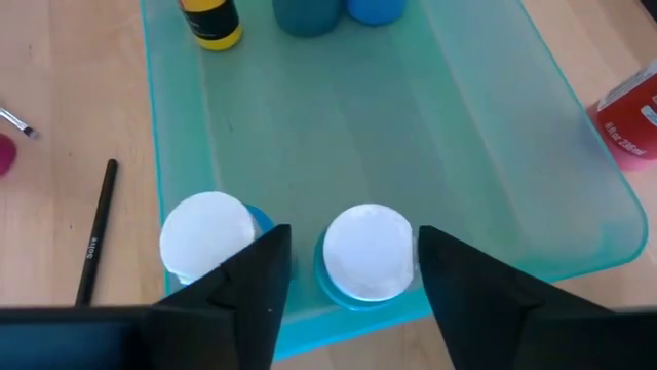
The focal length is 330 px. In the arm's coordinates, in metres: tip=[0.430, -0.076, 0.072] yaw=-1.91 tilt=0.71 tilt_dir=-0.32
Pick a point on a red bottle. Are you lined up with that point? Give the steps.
Red bottle: pixel (627, 117)
Spot straight below the gripper: (359, 239)
Offset right in the image ~ 0.153 m
Offset up in the image ~ 0.075 m
Image right, in the arm's axes = (cos(yaw), sin(yaw)) = (cos(-1.91), sin(-1.91)) = (-0.333, -0.943)
Image up, in the arm's axes = (-sin(yaw), cos(yaw)) = (0.943, -0.333)
Move = offset right * image right + offset up * image up = 0.153 * (-0.333, -0.943) + 0.075 * (0.943, -0.333) = (0.020, -0.169) m
Target = tip + move = (0.430, -0.076) + (0.020, -0.169) = (0.450, -0.245) m
Distance to move = sqrt(0.020**2 + (-0.169)**2) = 0.170 m
Lined up (within 0.02 m)? 0.170 >= 0.02, so no
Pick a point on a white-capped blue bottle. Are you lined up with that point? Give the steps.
White-capped blue bottle: pixel (366, 256)
Spot straight below the gripper: (359, 239)
Offset right in the image ~ 0.001 m
Offset up in the image ~ -0.008 m
Image right, in the arm's axes = (cos(yaw), sin(yaw)) = (cos(-1.91), sin(-1.91)) = (-0.333, -0.943)
Image up, in the arm's axes = (-sin(yaw), cos(yaw)) = (0.943, -0.333)
Move = offset right * image right + offset up * image up = 0.001 * (-0.333, -0.943) + (-0.008) * (0.943, -0.333) = (-0.008, 0.002) m
Target = tip + move = (0.430, -0.076) + (-0.008, 0.002) = (0.422, -0.074) m
Distance to move = sqrt((-0.008)**2 + 0.002**2) = 0.008 m
Lined up (within 0.02 m)? 0.008 < 0.02, so yes
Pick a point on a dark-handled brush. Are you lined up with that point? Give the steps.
Dark-handled brush: pixel (97, 231)
Spot straight below the gripper: (359, 239)
Offset right in the image ~ -0.145 m
Offset up in the image ~ 0.019 m
Image right, in the arm's axes = (cos(yaw), sin(yaw)) = (cos(-1.91), sin(-1.91)) = (-0.333, -0.943)
Image up, in the arm's axes = (-sin(yaw), cos(yaw)) = (0.943, -0.333)
Move = offset right * image right + offset up * image up = -0.145 * (-0.333, -0.943) + 0.019 * (0.943, -0.333) = (0.066, 0.130) m
Target = tip + move = (0.430, -0.076) + (0.066, 0.130) = (0.496, 0.054) m
Distance to move = sqrt(0.066**2 + 0.130**2) = 0.146 m
Lined up (within 0.02 m)? 0.146 >= 0.02, so no
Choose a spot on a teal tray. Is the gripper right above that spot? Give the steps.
Teal tray: pixel (493, 134)
Spot straight below the gripper: (359, 239)
Offset right in the image ~ 0.094 m
Offset up in the image ~ 0.082 m
Image right, in the arm's axes = (cos(yaw), sin(yaw)) = (cos(-1.91), sin(-1.91)) = (-0.333, -0.943)
Image up, in the arm's axes = (-sin(yaw), cos(yaw)) = (0.943, -0.333)
Move = offset right * image right + offset up * image up = 0.094 * (-0.333, -0.943) + 0.082 * (0.943, -0.333) = (0.046, -0.116) m
Target = tip + move = (0.430, -0.076) + (0.046, -0.116) = (0.476, -0.192) m
Distance to move = sqrt(0.046**2 + (-0.116)**2) = 0.125 m
Lined up (within 0.02 m)? 0.125 >= 0.02, so no
